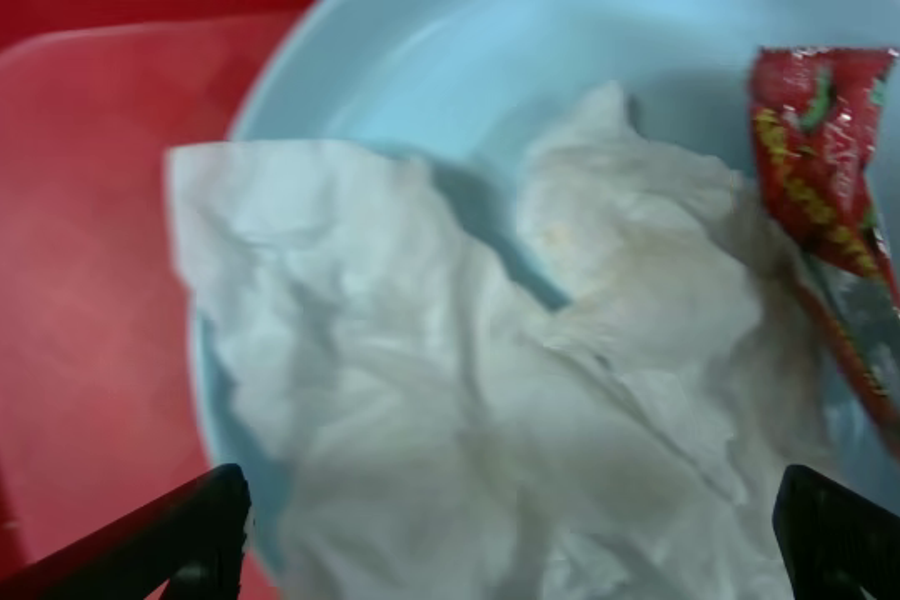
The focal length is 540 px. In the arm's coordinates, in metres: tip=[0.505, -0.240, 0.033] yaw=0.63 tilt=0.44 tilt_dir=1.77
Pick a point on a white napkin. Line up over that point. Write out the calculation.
White napkin: at (534, 452)
Going straight down, the gripper lands at: (486, 438)
Gap right in the picture ≈ 0.011 m
Gap up in the picture ≈ -0.004 m
Picture right, in the arm's axes = (cos(yaw), sin(yaw)) = (cos(0.63), sin(0.63)) = (0.808, 0.589)
Picture up, in the arm's axes = (-sin(yaw), cos(yaw)) = (-0.589, 0.808)
Move = gap right * picture right + gap up * picture up = 0.011 * (0.808, 0.589) + (-0.004) * (-0.589, 0.808) = (0.011, 0.003) m
Target = tip + move = (0.505, -0.240) + (0.011, 0.003) = (0.516, -0.237) m
Distance to move = sqrt(0.011^2 + 0.003^2) = 0.011 m
Lined up before moving (within 0.02 m)? 0.011 < 0.02, so yes
